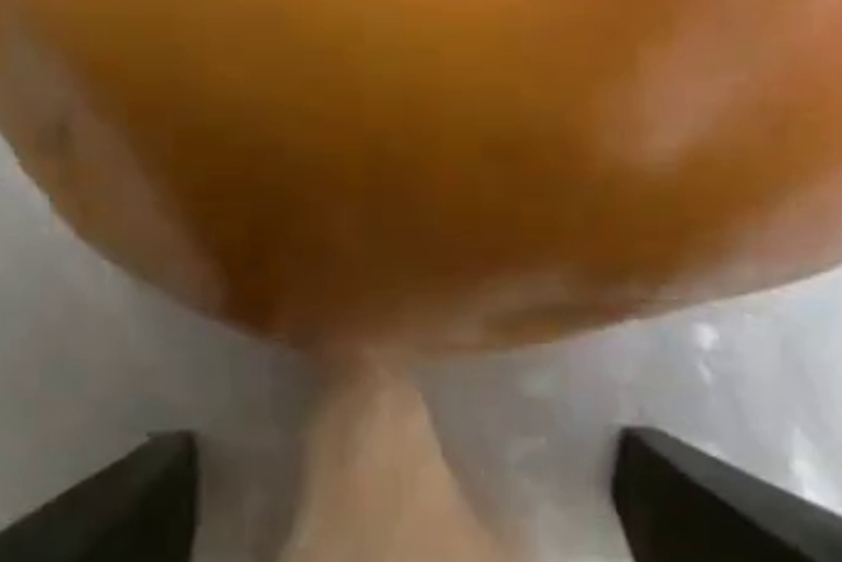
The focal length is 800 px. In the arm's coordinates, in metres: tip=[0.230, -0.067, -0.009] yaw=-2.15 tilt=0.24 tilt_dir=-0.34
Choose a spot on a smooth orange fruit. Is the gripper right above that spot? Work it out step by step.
Smooth orange fruit: pixel (494, 87)
Spot straight below the gripper: (405, 468)
Gap right in the image ~ 0.004 m
Gap up in the image ~ 0.042 m
Image right, in the arm's axes = (cos(yaw), sin(yaw)) = (cos(-2.15), sin(-2.15)) = (-0.547, -0.837)
Image up, in the arm's axes = (-sin(yaw), cos(yaw)) = (0.837, -0.547)
Move = gap right * image right + gap up * image up = 0.004 * (-0.547, -0.837) + 0.042 * (0.837, -0.547) = (0.033, -0.026) m
New position = tip + move = (0.230, -0.067) + (0.033, -0.026) = (0.263, -0.093) m
Distance to move = sqrt(0.033**2 + (-0.026)**2) = 0.042 m
Lined up (within 0.02 m)? 0.042 >= 0.02, so no
